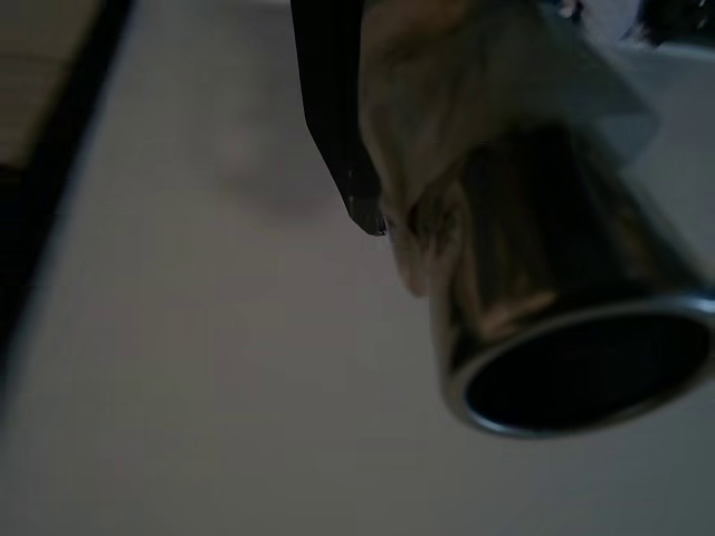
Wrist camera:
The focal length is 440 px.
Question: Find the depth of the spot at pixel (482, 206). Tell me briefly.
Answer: About 4.9 centimeters.

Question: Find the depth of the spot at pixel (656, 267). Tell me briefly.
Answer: Approximately 6.6 centimeters.

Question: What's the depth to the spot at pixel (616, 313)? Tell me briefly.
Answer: Somewhere near 4.4 centimeters.

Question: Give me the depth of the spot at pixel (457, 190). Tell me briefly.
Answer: Looks like 5.2 centimeters.

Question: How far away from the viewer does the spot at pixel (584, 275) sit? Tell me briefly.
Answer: Maybe 4.3 centimeters.

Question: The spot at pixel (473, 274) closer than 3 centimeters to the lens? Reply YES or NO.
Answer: NO

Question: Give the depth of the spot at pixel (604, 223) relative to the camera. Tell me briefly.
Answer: 5.6 centimeters from the camera.

